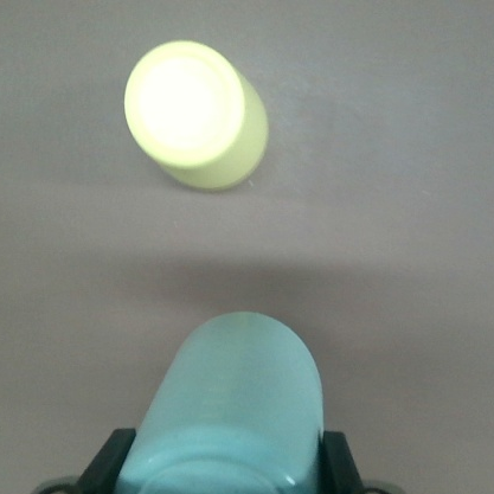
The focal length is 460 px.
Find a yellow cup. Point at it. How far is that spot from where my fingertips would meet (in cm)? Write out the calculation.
Where the fingertips would meet: pixel (232, 453), depth: about 16.4 cm
Yellow cup: pixel (194, 115), depth: about 20.9 cm
Forward = object depth - fingertip depth = 20.9 - 16.4 = 4.5 cm
Right of the fingertips: about -2.0 cm
Down from the fingertips: about -13.8 cm
Total distance = sqrt(forward^2 + right^2 + down^2) = sqrt(4.5^2 + (-2.0)^2 + (-13.8)^2) = 14.7 cm
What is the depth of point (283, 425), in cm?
13.1
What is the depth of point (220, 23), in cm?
27.6
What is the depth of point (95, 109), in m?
0.287
